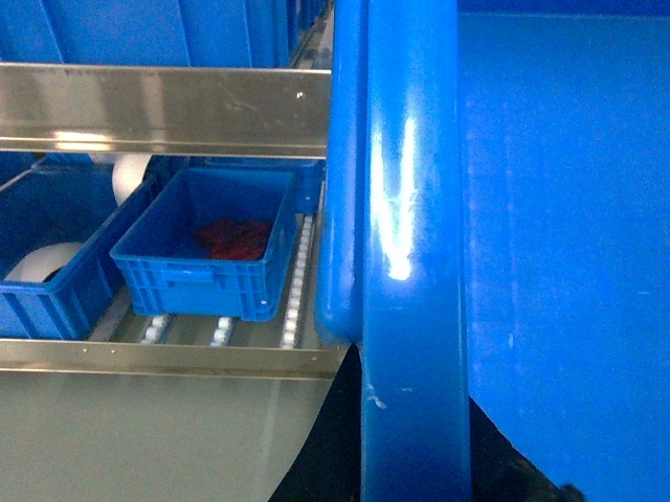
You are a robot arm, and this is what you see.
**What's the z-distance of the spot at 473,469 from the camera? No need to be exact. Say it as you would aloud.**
six centimetres

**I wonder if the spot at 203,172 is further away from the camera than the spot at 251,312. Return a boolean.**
true

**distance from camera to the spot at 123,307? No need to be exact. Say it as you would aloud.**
ninety-five centimetres

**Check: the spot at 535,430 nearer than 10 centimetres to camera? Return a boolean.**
false

